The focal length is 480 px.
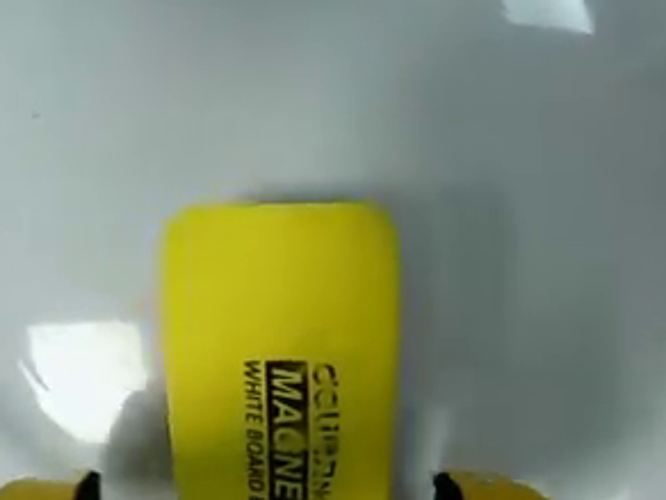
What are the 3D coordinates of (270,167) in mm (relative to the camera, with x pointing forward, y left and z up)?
(124, 16, 21)

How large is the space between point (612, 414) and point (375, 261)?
0.326 ft

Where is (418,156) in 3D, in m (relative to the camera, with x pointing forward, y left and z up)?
(0.127, -0.023, 0.025)

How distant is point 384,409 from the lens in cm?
9.9

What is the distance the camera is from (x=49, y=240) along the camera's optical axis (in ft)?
0.383

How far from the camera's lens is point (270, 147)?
124 mm

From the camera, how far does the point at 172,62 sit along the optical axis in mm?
123

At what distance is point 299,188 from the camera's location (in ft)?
0.407

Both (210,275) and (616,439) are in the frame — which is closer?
(210,275)

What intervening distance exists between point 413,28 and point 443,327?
0.280ft

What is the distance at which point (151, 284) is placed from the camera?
0.120 metres

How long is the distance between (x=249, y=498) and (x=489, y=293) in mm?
81

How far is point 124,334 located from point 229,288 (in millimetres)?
42

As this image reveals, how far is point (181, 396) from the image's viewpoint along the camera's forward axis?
9.5cm

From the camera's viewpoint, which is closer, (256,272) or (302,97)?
(256,272)

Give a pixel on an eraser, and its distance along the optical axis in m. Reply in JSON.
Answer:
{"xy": [279, 423], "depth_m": 0.097}

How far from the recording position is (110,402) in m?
0.116
